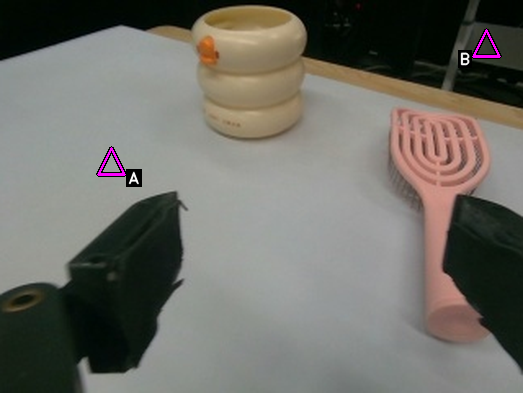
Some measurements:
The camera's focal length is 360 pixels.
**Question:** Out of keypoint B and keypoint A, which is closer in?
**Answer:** Looks like keypoint A.

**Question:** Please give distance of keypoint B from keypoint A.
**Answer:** Looks like 161.3 cm.

